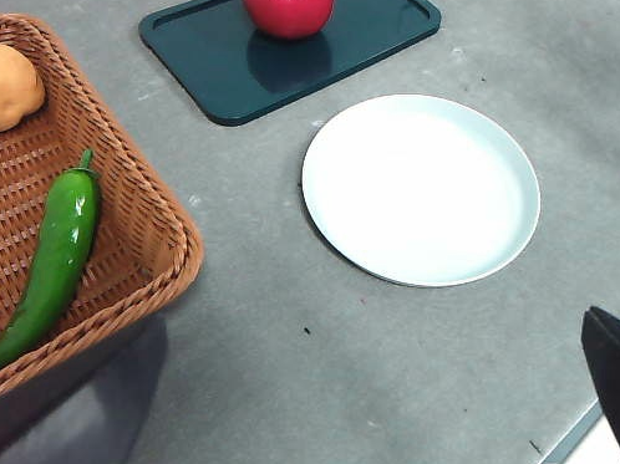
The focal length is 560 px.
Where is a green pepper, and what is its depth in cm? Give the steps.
Position in the image: (56, 253)
Edge pixels: (3, 368), (95, 172)
Size in pixels = sqrt((95 - 3)**2 + (368 - 172)**2) = 217 px
Physical size ~ 13.9 cm
Distance = focal length * physical size / size in pixels = 560 * 13.9 / 217 = 35.9 cm
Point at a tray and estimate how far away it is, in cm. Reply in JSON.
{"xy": [219, 66], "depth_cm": 51.4}
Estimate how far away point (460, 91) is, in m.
0.53
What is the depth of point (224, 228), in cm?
41.9
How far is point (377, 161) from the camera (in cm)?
46.7
